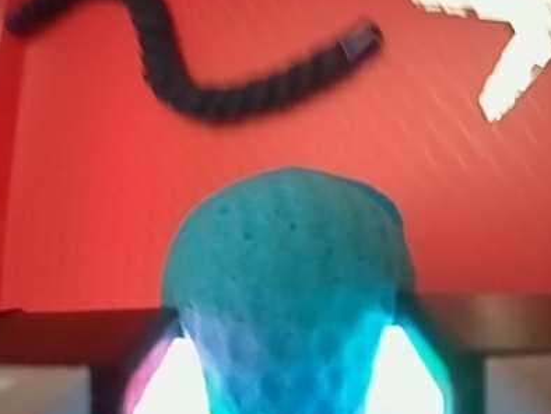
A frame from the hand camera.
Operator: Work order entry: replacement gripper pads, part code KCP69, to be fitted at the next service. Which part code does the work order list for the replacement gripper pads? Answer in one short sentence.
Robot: The part code is KCP69.
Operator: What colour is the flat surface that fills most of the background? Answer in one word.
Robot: Red
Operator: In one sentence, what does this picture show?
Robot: A rounded teal-blue object with small pits sits close to the camera between the gripper's fingers, above a red surface with a bent black ribbed object and a white object near the top.
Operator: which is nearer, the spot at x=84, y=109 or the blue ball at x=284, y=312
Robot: the blue ball at x=284, y=312
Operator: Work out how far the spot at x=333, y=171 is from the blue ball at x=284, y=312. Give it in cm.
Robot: about 12.1 centimeters
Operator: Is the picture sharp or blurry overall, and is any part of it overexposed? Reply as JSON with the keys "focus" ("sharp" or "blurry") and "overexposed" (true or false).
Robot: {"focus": "blurry", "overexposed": true}
